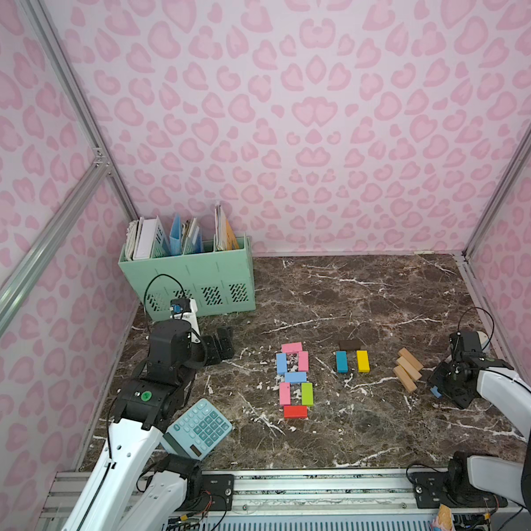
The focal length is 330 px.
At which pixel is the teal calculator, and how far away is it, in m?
(198, 432), 0.820 m
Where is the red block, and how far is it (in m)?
(292, 411), 0.867 m
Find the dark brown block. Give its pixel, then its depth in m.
(345, 344), 0.993 m
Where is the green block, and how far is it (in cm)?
(307, 389), 90.3 cm
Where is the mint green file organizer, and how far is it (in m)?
(221, 281), 0.954 m
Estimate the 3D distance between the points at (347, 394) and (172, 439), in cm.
45.6
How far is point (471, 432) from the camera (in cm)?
83.5
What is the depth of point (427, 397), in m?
0.893
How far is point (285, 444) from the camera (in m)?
0.821
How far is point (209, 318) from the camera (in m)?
1.064
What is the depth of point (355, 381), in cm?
92.4
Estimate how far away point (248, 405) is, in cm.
88.4
